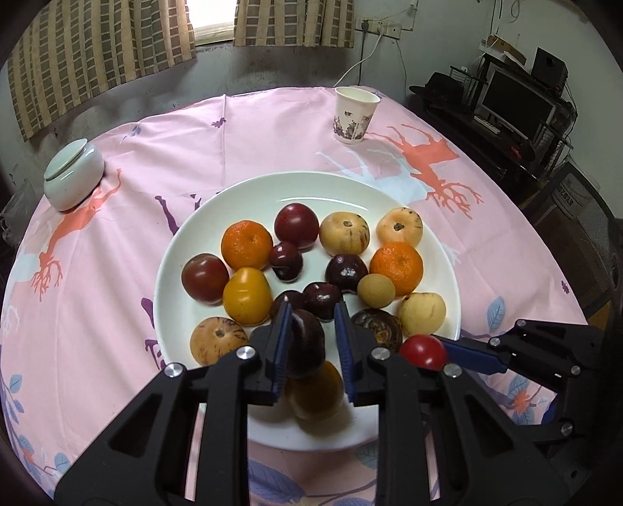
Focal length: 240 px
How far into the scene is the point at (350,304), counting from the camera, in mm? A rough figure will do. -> 194mm
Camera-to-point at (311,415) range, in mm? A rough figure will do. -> 119mm
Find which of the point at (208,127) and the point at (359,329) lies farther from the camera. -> the point at (208,127)
